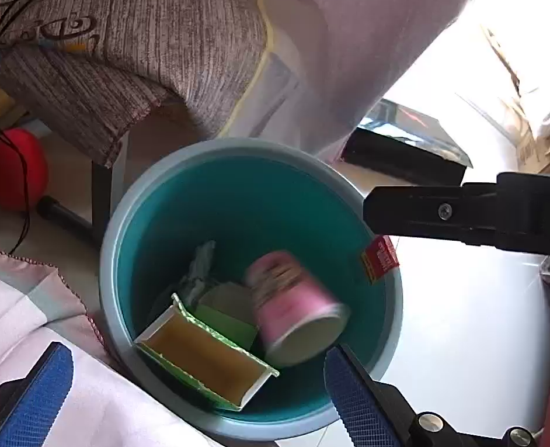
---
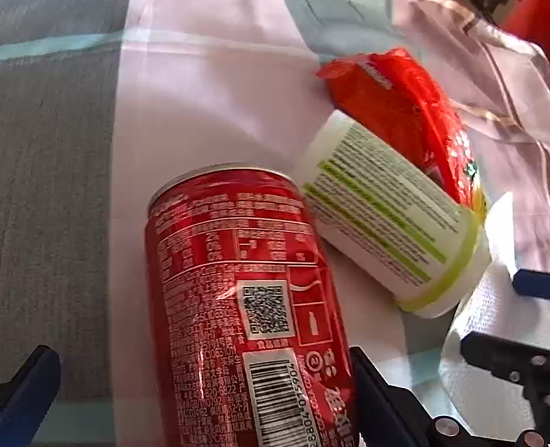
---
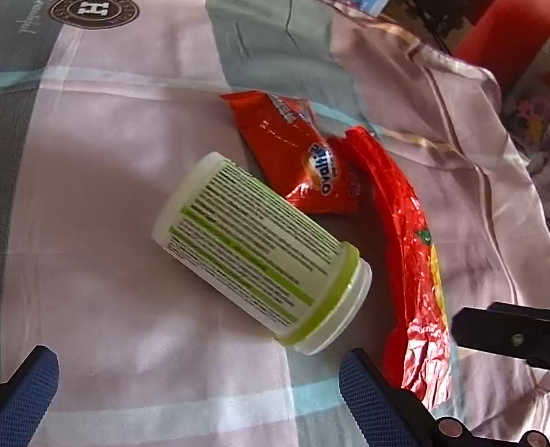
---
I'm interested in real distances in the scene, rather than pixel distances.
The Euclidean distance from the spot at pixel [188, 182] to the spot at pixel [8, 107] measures 0.14 meters.
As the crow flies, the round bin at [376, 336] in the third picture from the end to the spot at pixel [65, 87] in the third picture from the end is 0.34 meters.
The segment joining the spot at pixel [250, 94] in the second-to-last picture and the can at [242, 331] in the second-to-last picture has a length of 0.15 meters.
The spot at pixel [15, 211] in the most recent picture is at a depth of 0.14 meters.
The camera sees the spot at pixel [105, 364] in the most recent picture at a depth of 0.13 meters.
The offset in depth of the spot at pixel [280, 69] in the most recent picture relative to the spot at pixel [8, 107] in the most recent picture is 0.14 meters.
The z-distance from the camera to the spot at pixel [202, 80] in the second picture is 0.19 meters.
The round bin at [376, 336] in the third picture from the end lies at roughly 0.27 meters from the camera.
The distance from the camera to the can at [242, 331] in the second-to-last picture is 0.09 meters.
